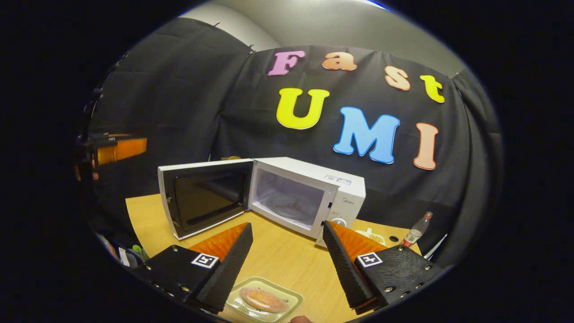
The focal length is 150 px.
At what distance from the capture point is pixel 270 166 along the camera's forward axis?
0.47 meters

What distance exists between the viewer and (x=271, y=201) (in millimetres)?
567

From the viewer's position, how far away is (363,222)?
0.55m

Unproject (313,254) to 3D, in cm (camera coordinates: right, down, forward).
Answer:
(7.6, 29.9, 34.5)

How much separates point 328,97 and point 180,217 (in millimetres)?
936

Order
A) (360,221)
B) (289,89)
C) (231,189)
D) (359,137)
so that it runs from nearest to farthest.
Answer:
(231,189), (360,221), (359,137), (289,89)

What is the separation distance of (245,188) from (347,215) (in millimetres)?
364

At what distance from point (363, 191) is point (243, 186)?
15.63 inches

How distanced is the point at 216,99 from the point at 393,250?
1.39 metres

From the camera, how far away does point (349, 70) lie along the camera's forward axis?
26.79 inches

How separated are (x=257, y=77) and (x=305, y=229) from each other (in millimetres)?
1200

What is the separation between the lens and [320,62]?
75.5 centimetres

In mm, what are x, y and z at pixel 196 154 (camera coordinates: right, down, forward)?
(-760, -95, 1030)

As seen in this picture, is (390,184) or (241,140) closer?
(390,184)

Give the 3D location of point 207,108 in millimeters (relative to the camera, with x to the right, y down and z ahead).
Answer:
(-689, -543, 1014)

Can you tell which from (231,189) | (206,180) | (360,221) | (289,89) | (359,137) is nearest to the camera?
(206,180)

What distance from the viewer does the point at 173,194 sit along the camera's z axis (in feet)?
0.82

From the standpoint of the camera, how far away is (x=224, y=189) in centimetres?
41.7

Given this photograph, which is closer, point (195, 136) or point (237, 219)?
point (237, 219)

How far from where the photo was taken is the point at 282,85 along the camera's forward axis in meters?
0.87

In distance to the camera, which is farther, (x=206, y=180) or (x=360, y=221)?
(x=360, y=221)

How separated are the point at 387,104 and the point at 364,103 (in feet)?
0.46

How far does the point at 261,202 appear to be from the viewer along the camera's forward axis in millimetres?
548
